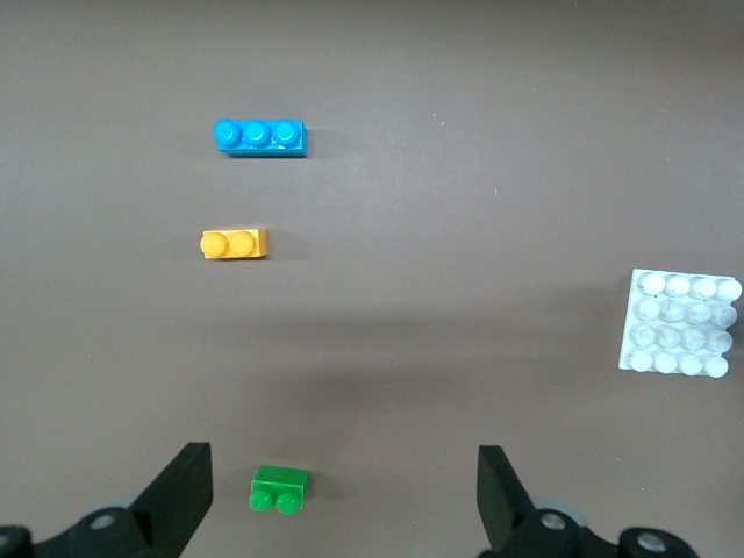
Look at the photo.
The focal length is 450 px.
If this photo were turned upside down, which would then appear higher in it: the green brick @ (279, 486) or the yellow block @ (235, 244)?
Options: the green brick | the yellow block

the green brick

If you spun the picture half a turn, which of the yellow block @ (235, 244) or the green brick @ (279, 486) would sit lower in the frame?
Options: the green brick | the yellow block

the yellow block

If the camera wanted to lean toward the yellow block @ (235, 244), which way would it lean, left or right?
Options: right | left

left

